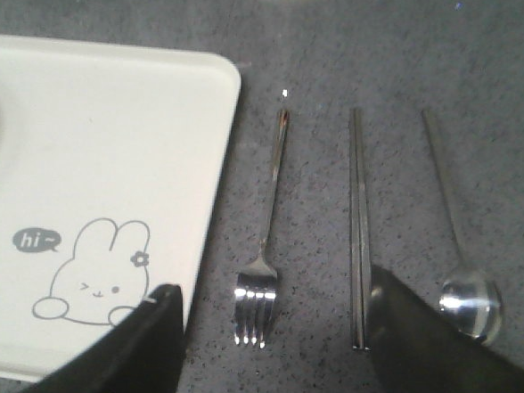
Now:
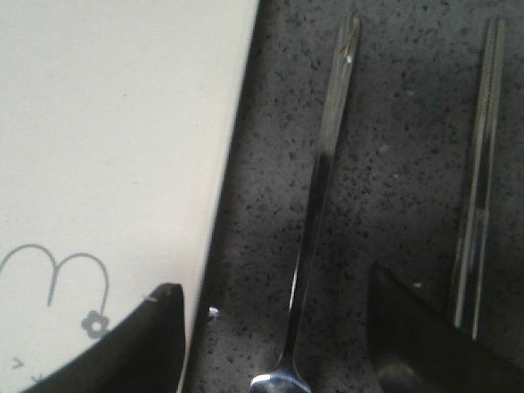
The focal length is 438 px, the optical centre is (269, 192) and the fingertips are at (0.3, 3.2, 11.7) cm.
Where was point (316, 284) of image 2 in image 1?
[276, 229]
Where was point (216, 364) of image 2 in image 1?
[216, 278]
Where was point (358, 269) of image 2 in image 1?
[299, 220]
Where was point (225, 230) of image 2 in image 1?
[221, 205]
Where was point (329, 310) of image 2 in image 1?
[284, 242]
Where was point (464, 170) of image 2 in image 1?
[349, 170]
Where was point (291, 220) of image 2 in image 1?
[259, 198]
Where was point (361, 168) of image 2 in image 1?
[296, 172]
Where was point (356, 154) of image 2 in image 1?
[292, 166]
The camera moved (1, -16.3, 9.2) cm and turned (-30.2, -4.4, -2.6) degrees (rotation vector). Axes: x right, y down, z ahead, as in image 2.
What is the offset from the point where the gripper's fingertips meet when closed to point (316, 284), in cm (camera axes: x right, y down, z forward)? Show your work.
Same point in image 1: (276, 229)
Lens distortion: small
With the camera's turn undone = (276, 229) rotated by (30.2, 4.4, 2.6) degrees = (317, -15)
Shift in y = -15 − 284 = -299 px
Pixels from centre = -15 − 192 = -207 px
Depth = (focal length × move down − pixels from centre × move ahead) / shift = (438 × (-16.3) − (-207) × 9.2) / (-299) = (-7139.4 − (-1904.4)) / (-299) = -5235 / (-299) = 17.5 cm
Right of the camera = (x − centre x) × depth / focal length = (316 − 269) × 17.5 / 438 = 1.9 cm
Down from the camera = (y − centre y) × depth / focal length = (284 − 192) × 17.5 / 438 = 3.7 cm
Offset = (right, down, depth) − fingertips = (1.9, 3.7, 17.5) − (0.3, 3.2, 11.7) = (1.6, 0.5, 5.8) cm
Would closing now pinch that exact spot? no
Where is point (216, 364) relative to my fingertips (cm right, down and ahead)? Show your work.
Same point in image 1: (216, 278)
Lens distortion: small
With the camera's turn undone = (216, 278) rotated by (30.2, 4.4, 2.6) degrees = (251, 39)
Shift in y = 39 − 364 = -325 px
Pixels from centre = 39 − 192 = -153 px
Depth = (focal length × move down − pixels from centre × move ahead) / shift = (438 × (-16.3) − (-153) × 9.2) / (-325) = (-7139.4 − (-1407.6)) / (-325) = -5731.8 / (-325) = 17.6 cm
Right of the camera = (x − centre x) × depth / focal length = (216 − 269) × 17.6 / 438 = -2.1 cm
Down from the camera = (y − centre y) × depth / focal length = (364 − 192) × 17.6 / 438 = 6.9 cm
Offset = (right, down, depth) − fingertips = (-2.1, 6.9, 17.6) − (0.3, 3.2, 11.7) = (-2.4, 3.7, 5.9) cm
Would closing now pinch that exact spot? no
